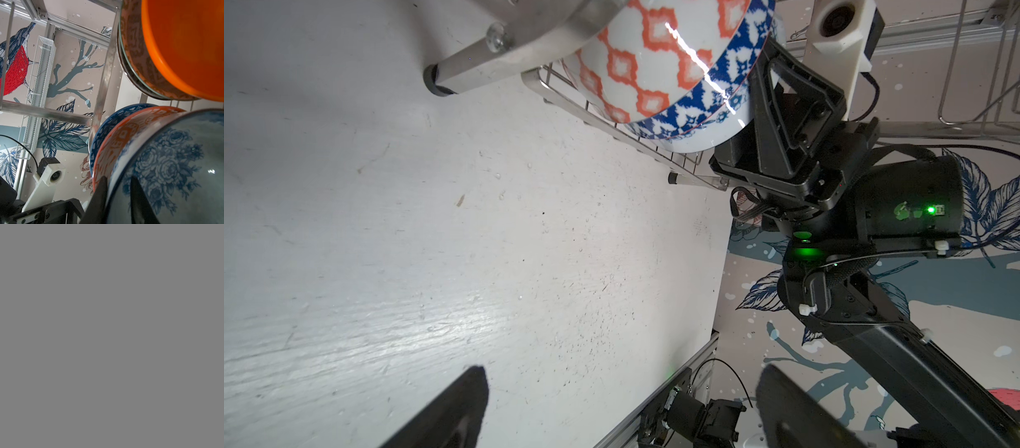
the dish rack located at 56,114 left or right of hand = left
tool-frame up/down offset to the dish rack located at 56,114 (m; use signs: + is down) = -0.007
the dish rack located at 56,114 offset from the fingertips along pointing direction (m) = 0.088
